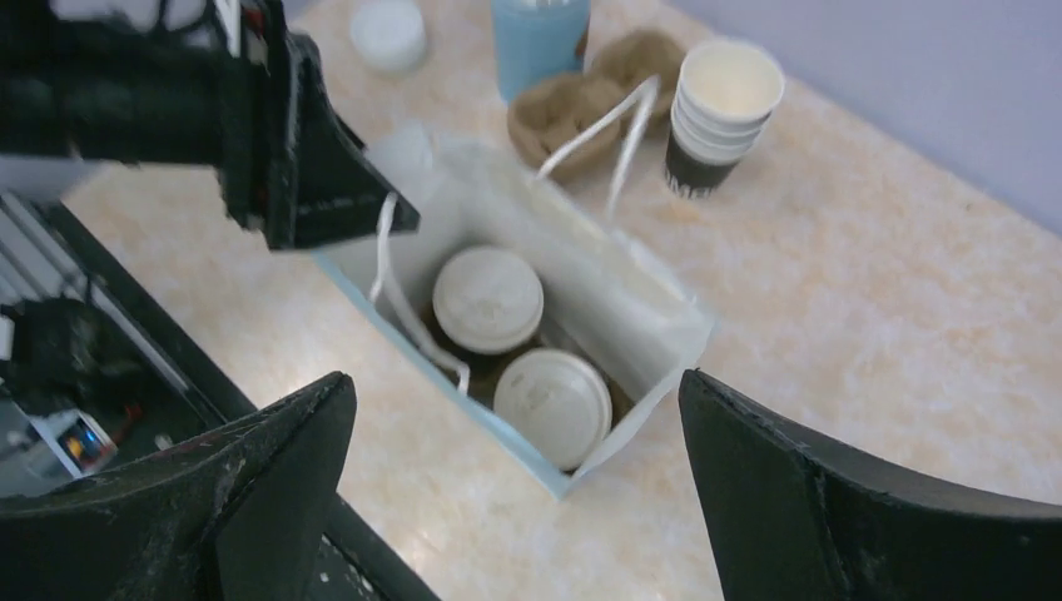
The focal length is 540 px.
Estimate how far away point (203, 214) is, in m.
0.62
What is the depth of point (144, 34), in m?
0.23
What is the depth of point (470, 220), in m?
0.44
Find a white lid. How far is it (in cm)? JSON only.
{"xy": [489, 301], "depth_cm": 43.4}
